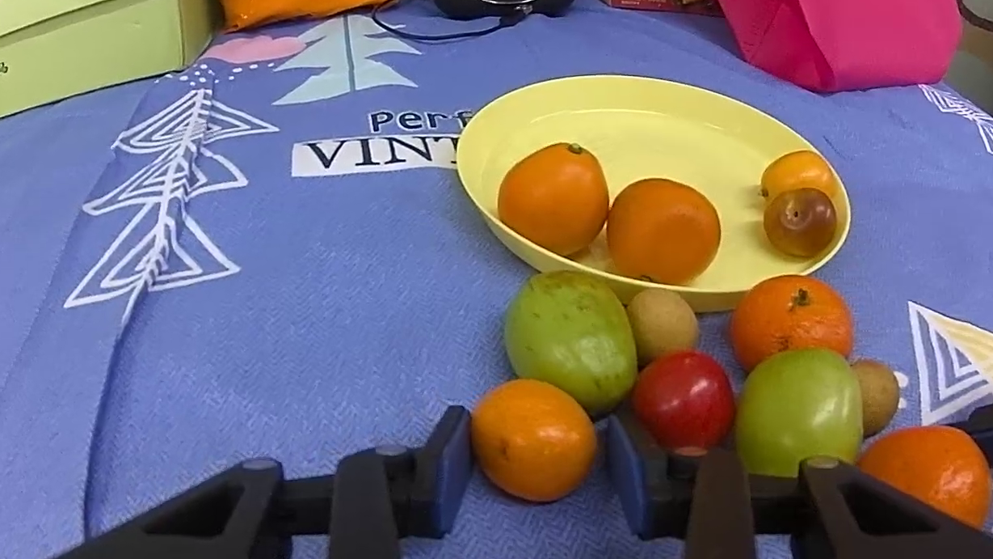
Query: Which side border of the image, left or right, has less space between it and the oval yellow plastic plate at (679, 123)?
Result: Right
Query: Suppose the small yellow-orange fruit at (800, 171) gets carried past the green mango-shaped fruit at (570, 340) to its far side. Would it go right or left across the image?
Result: Left
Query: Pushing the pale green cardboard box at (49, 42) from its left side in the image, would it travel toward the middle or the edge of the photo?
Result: The middle
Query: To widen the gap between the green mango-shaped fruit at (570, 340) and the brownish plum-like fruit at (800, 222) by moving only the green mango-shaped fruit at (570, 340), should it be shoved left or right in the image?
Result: Left
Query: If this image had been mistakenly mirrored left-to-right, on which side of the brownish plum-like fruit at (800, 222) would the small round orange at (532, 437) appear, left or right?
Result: Right
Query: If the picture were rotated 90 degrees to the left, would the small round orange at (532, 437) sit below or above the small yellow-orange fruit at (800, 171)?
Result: Below
